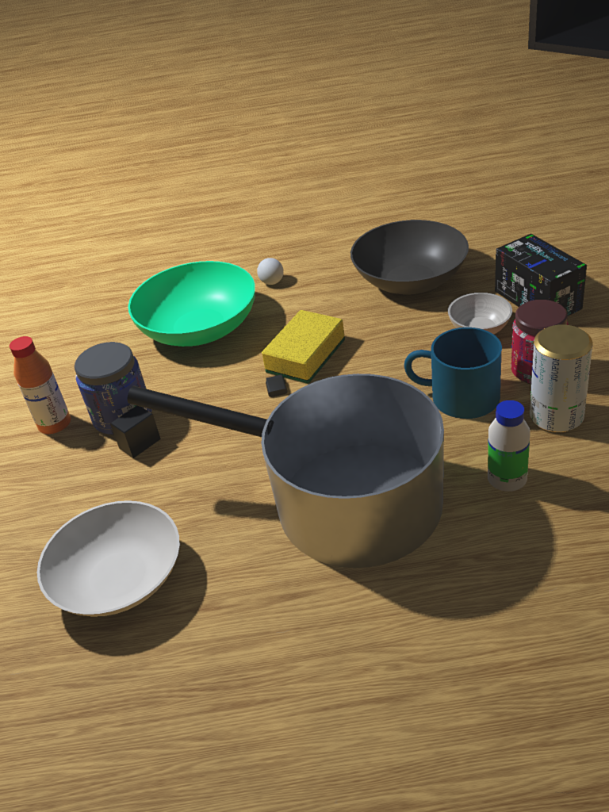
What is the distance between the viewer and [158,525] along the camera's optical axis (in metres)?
0.994

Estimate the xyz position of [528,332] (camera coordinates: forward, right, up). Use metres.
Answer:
(1.083, 0.283, 0.093)

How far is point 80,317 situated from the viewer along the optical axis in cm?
139.8

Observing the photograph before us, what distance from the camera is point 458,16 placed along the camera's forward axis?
2.295 m

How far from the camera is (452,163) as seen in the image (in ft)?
5.406

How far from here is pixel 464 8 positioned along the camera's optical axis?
2339mm

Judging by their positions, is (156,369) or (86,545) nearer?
(86,545)

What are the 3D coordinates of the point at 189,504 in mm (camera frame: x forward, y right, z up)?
(1047, -140, -120)

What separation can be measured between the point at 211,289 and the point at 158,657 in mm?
664

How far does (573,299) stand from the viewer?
1.223m

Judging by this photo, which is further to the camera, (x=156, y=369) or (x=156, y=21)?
(x=156, y=21)

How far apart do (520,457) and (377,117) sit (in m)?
1.124

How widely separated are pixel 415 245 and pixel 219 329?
0.374m

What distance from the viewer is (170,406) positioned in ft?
3.235

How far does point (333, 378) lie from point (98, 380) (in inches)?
12.17

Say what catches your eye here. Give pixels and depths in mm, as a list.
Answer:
- plug [276,385]: 1185 mm
- bottle [508,447]: 954 mm

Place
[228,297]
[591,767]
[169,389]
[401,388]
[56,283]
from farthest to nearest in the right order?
[56,283]
[228,297]
[169,389]
[401,388]
[591,767]

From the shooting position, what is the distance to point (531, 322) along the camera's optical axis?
108.1 cm
